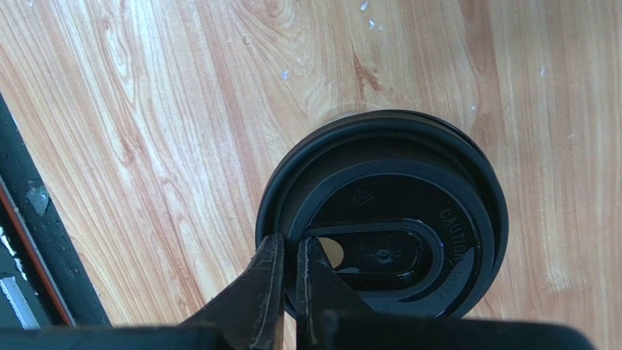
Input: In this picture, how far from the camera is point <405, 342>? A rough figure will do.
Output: Point <405, 342> sits about 0.03m away.
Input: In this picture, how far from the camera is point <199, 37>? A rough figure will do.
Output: Point <199, 37> sits about 0.24m away.
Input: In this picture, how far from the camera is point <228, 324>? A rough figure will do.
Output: Point <228, 324> sits about 0.08m away.
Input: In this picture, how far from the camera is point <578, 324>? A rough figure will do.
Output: Point <578, 324> sits about 0.29m away.
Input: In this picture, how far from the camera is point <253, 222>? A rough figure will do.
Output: Point <253, 222> sits about 0.27m away.
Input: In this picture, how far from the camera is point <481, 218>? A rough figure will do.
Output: Point <481, 218> sits about 0.15m away.
